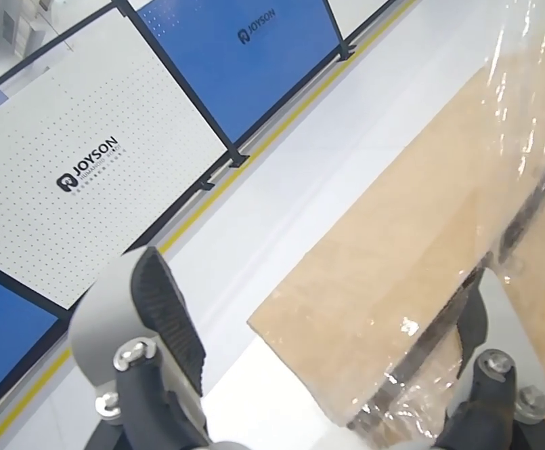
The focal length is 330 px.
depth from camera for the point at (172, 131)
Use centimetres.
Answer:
214.4 centimetres.
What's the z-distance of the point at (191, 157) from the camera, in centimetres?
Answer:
223.9 centimetres.
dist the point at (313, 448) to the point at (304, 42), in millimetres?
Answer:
2811 millimetres.
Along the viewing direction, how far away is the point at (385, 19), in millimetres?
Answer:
3001 millimetres.
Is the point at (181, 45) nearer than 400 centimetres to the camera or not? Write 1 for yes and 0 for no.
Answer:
1
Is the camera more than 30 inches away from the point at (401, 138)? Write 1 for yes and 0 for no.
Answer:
1
